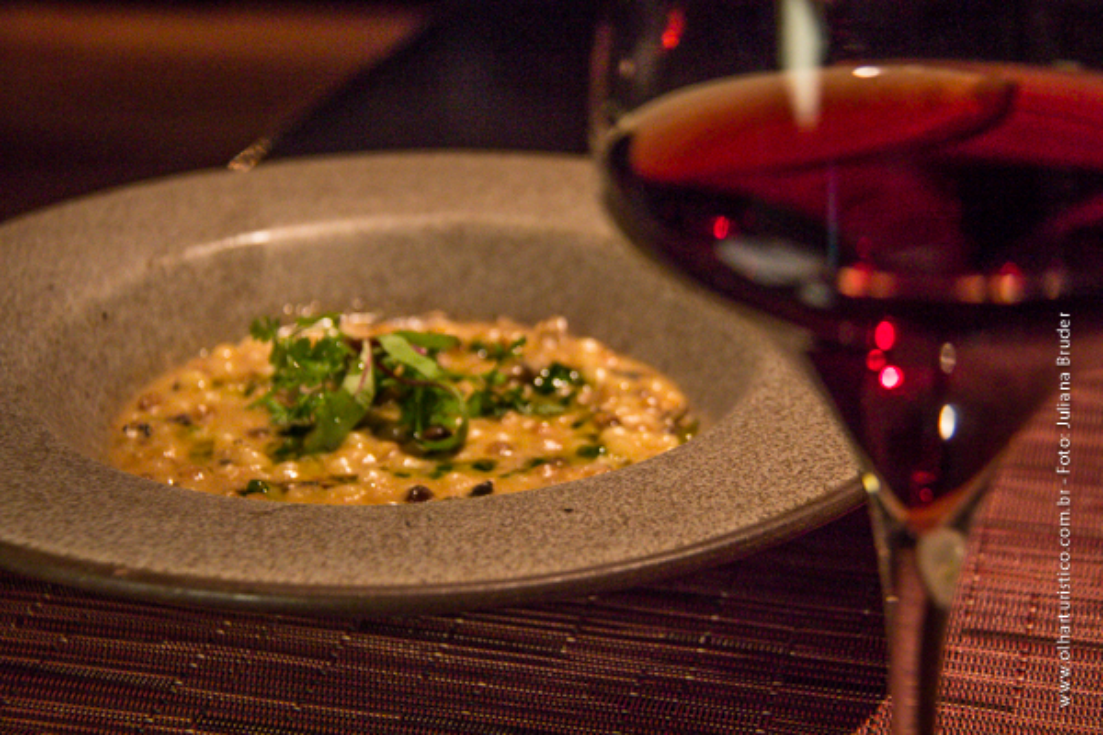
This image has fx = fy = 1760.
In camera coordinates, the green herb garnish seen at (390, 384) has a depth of 44.9 cm.
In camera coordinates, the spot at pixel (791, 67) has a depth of 31.5 cm.
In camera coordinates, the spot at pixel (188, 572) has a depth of 33.3 cm.
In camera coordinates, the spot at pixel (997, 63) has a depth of 31.9 cm.
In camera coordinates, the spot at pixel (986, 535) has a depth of 39.7 cm.
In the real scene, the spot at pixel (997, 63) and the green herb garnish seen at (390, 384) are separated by 18.8 cm, point to point.
